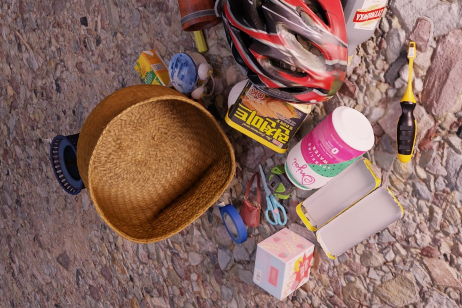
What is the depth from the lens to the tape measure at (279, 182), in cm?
105.8
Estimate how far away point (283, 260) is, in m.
1.02
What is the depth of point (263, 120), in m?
0.94
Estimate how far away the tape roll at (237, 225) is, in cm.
116.9
